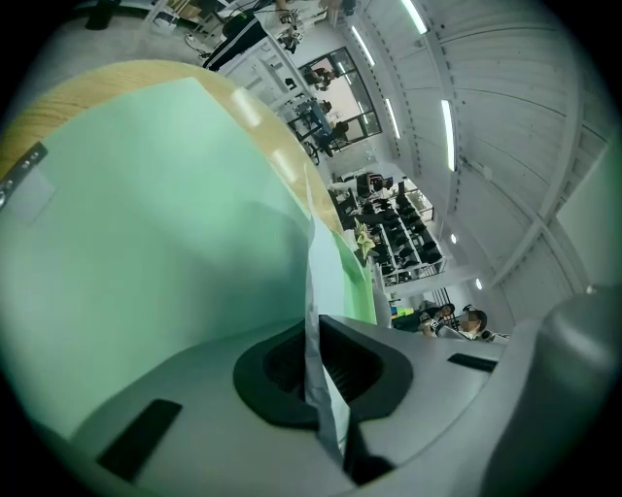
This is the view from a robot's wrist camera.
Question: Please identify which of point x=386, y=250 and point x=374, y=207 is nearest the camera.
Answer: Point x=386, y=250

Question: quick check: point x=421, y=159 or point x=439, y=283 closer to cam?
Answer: Point x=439, y=283

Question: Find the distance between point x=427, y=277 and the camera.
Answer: 2.31 meters

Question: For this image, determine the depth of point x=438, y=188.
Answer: 2.97 meters

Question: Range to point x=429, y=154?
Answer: 2.78 meters

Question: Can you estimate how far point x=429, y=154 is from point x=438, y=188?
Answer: 0.91 meters

